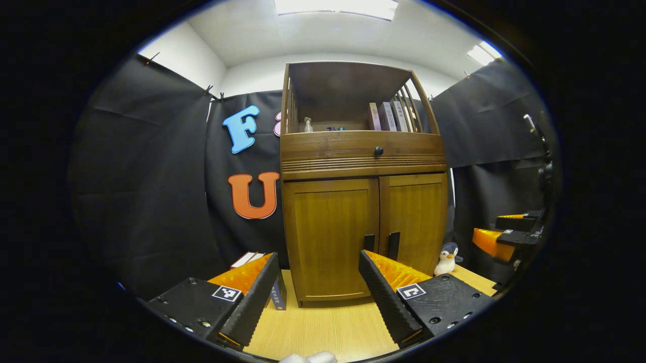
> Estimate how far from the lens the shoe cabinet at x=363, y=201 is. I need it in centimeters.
Maybe 42.6 cm.
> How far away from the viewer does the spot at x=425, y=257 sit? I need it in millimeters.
Approximately 427 mm.
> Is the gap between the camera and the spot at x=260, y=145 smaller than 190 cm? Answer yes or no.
Yes.
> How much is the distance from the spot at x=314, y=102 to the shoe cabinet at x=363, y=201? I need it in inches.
Looks like 26.3 in.
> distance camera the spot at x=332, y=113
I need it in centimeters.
About 79.9 cm from the camera.
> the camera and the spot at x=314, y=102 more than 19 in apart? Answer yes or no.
Yes.
